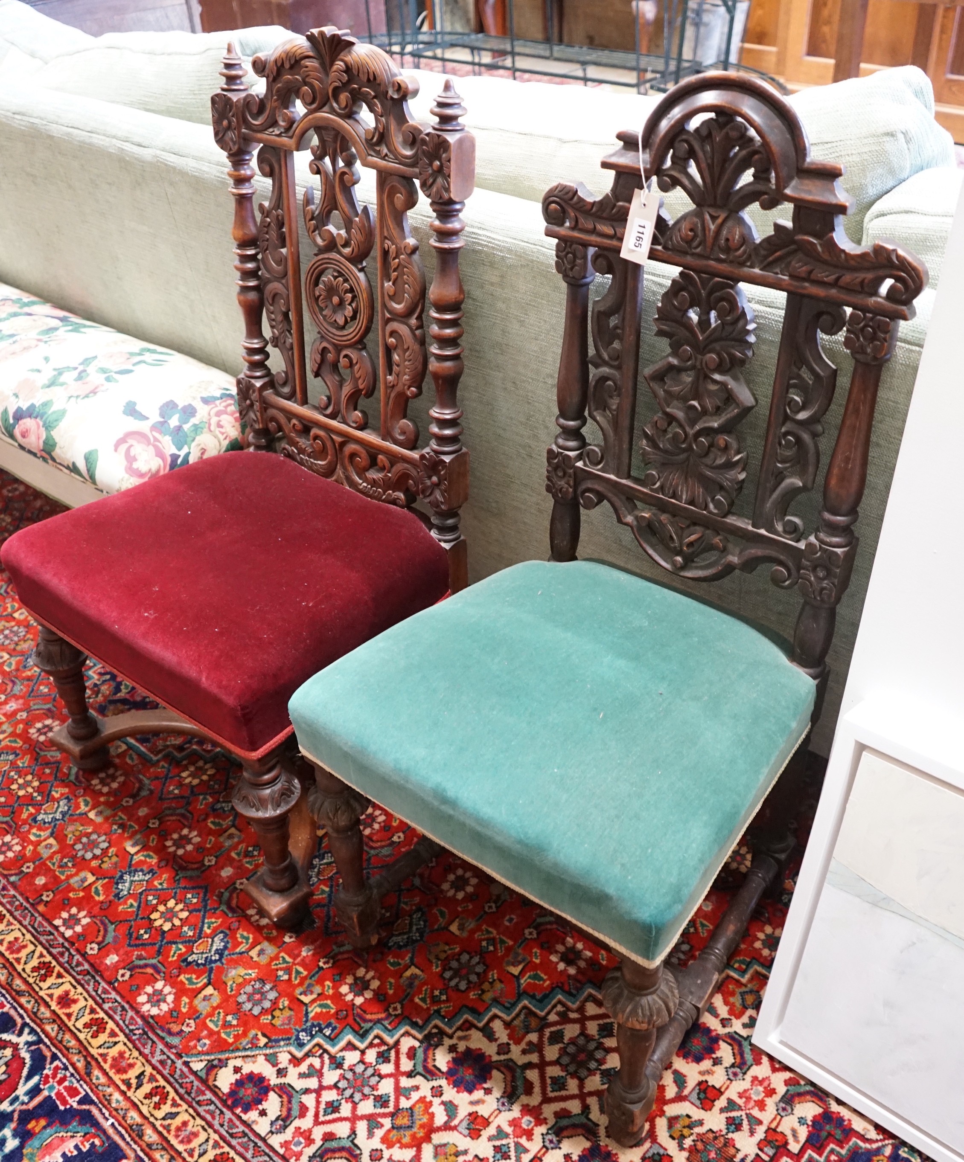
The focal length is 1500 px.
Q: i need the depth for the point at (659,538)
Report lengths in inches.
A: Maybe 69.8 inches.
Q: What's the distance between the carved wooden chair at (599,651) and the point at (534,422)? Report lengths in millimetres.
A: It's about 433 millimetres.
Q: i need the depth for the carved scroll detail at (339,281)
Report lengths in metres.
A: Depth: 1.909 metres.
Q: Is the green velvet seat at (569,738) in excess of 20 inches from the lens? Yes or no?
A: Yes
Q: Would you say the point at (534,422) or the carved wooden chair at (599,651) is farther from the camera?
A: The farther one is the point at (534,422).
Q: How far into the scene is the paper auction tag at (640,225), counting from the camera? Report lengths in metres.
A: The paper auction tag at (640,225) sits about 1.606 metres away.
